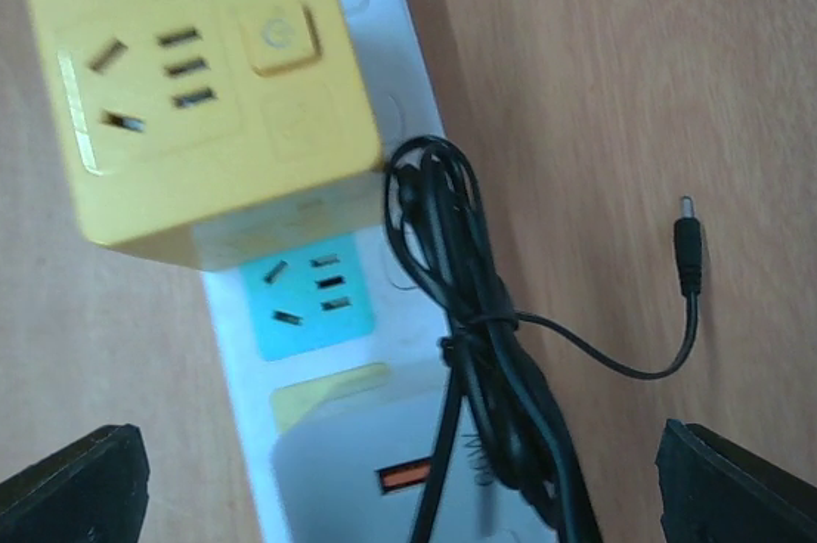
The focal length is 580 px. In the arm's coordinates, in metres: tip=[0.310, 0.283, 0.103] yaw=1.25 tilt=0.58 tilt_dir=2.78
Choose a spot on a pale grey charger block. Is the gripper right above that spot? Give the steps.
Pale grey charger block: pixel (349, 490)
Where the gripper would land: (398, 441)
Error right in the picture ≈ -0.009 m
Error up in the picture ≈ -0.009 m
Picture right, in the arm's axes = (cos(yaw), sin(yaw)) = (cos(1.25), sin(1.25)) = (0.315, 0.949)
Picture up, in the arm's axes = (-sin(yaw), cos(yaw)) = (-0.949, 0.315)
Move = error right · picture right + error up · picture up = -0.009 · (0.315, 0.949) + (-0.009) · (-0.949, 0.315) = (0.006, -0.011) m
New position = tip + move = (0.310, 0.283) + (0.006, -0.011) = (0.316, 0.272) m
Distance to move = √(0.006² + (-0.011)²) = 0.013 m
Lined up (within 0.02 m)? 0.013 < 0.02, so yes
